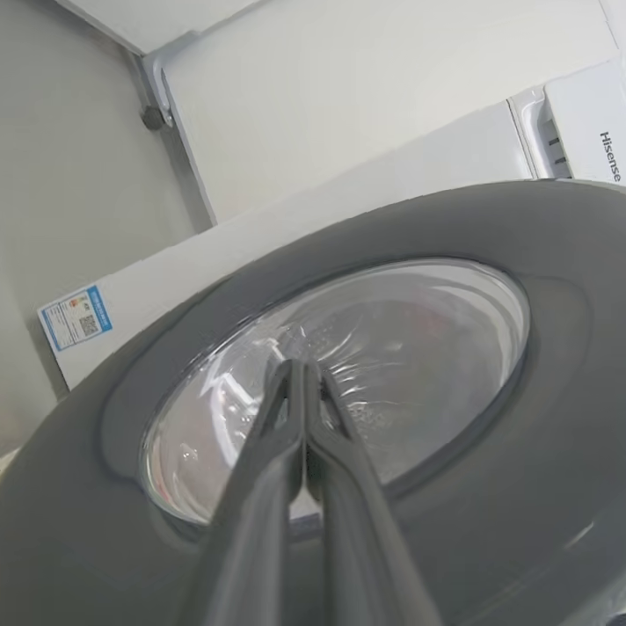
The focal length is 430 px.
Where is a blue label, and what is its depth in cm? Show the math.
Position in the image: (76, 319)
Endpoints: (65, 297), (85, 341)
Size in pixels = √((85 − 65)² + (341 − 297)²) = 48 px
Actual size ≈ 6.5 cm
Depth = focal length × actual size ÷ size in pixels = 430 × 6.5 ÷ 48 = 58.2 cm
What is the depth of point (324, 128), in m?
1.010
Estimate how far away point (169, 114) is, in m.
1.091
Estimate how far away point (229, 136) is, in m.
1.065
